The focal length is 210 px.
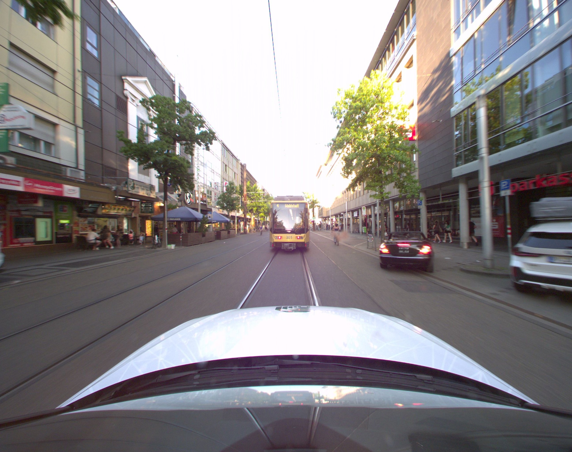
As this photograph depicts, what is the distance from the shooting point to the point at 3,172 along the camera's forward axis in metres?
8.17

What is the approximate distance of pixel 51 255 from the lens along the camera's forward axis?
11.0 meters

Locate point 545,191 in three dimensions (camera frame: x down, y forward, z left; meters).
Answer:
(-1.81, 11.97, -14.27)

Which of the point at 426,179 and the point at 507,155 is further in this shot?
the point at 426,179

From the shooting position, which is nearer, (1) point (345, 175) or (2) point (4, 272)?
(2) point (4, 272)

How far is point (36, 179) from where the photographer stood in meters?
9.23

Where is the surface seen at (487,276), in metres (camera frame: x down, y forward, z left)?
(1.52, 6.32, -5.83)

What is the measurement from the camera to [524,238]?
4.68 meters

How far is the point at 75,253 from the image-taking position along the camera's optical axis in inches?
466

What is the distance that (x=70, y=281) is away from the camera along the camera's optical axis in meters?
6.32

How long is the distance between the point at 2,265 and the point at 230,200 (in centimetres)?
2485

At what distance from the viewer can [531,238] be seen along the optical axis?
453 centimetres

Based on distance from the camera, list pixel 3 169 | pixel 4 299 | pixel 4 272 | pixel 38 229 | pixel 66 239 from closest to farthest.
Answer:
pixel 4 299
pixel 4 272
pixel 3 169
pixel 38 229
pixel 66 239

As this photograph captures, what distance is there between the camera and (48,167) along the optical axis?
11929 millimetres

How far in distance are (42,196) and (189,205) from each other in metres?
12.7

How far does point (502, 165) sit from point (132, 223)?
81.5 feet

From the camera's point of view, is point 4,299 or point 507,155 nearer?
point 4,299

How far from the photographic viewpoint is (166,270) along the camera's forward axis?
25.1ft

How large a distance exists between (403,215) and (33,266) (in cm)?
3509

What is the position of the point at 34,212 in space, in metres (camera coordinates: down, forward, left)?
(-0.64, 11.22, 13.37)

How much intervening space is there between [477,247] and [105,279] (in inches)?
674

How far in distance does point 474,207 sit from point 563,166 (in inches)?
211

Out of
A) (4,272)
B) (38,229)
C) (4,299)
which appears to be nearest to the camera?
(4,299)
